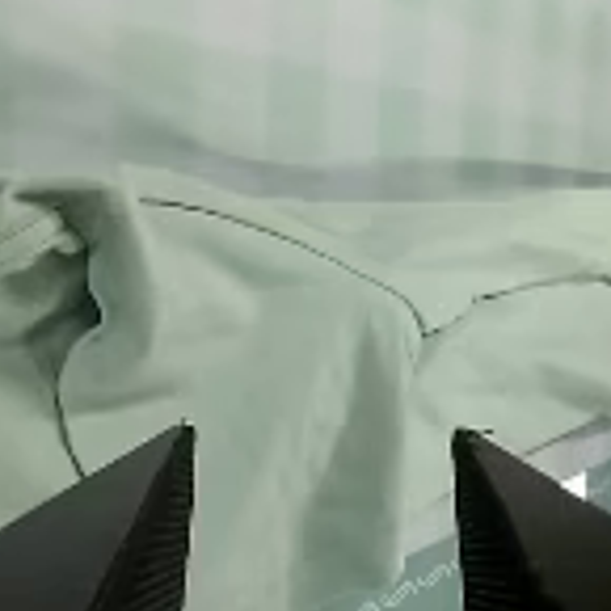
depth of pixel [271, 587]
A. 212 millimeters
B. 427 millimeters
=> B
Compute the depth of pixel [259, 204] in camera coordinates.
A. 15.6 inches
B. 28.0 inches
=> A
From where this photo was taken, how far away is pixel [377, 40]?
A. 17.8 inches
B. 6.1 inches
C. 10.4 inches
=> A
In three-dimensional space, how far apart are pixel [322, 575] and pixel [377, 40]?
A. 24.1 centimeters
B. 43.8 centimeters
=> A
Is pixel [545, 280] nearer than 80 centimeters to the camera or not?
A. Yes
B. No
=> A
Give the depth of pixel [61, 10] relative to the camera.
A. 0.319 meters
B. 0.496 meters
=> A
